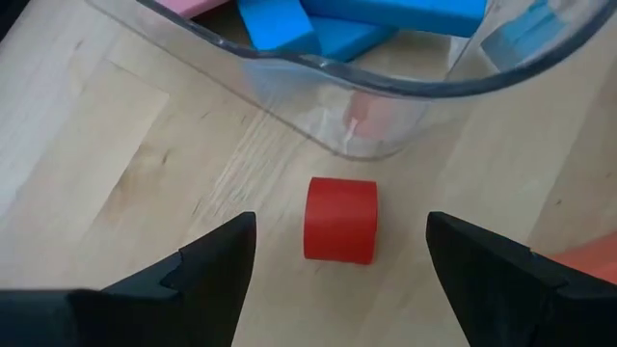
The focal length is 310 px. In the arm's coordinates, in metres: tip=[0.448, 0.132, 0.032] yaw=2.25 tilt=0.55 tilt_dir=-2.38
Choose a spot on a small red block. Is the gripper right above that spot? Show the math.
Small red block: pixel (341, 199)
Going straight down, the gripper lands at: (338, 232)
Gap right in the image ~ 0.001 m
Gap up in the image ~ 0.012 m
Image right, in the arm's axes = (cos(yaw), sin(yaw)) = (cos(2.25), sin(2.25)) = (-0.628, 0.778)
Image up, in the arm's axes = (-sin(yaw), cos(yaw)) = (-0.778, -0.628)
Move = gap right * image right + gap up * image up = 0.001 * (-0.628, 0.778) + 0.012 * (-0.778, -0.628) = (-0.010, -0.007) m
Goal = tip + move = (0.448, 0.132) + (-0.010, -0.007) = (0.438, 0.125) m
Length of the move = sqrt((-0.010)**2 + (-0.007)**2) = 0.012 m
Lined up (within 0.02 m)? 0.012 < 0.02, so yes
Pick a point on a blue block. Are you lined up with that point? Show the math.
Blue block: pixel (348, 38)
Going straight down, the gripper lands at: (338, 232)
Gap right in the image ~ 0.006 m
Gap up in the image ~ 0.084 m
Image right, in the arm's axes = (cos(yaw), sin(yaw)) = (cos(2.25), sin(2.25)) = (-0.628, 0.778)
Image up, in the arm's axes = (-sin(yaw), cos(yaw)) = (-0.778, -0.628)
Move = gap right * image right + gap up * image up = 0.006 * (-0.628, 0.778) + 0.084 * (-0.778, -0.628) = (-0.069, -0.048) m
Goal = tip + move = (0.448, 0.132) + (-0.069, -0.048) = (0.379, 0.084) m
Length of the move = sqrt((-0.069)**2 + (-0.048)**2) = 0.084 m
Lined up (within 0.02 m)? 0.084 >= 0.02, so no
